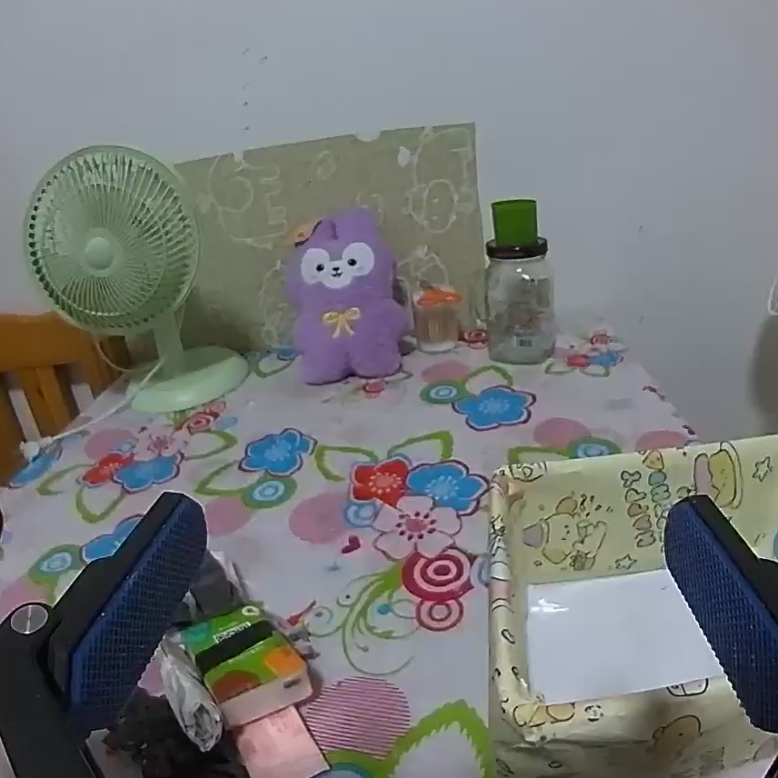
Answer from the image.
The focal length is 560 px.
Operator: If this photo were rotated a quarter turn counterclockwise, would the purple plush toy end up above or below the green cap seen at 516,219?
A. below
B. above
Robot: A
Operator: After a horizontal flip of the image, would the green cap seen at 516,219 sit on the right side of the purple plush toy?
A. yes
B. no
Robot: B
